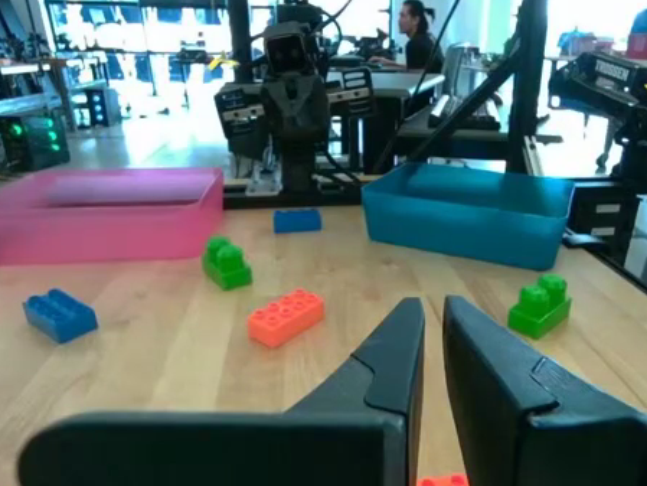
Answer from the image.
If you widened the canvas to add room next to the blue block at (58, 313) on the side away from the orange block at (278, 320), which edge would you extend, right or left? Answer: left
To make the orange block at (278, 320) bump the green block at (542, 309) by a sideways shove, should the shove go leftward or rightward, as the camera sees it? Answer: rightward
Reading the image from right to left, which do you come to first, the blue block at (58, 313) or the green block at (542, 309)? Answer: the green block
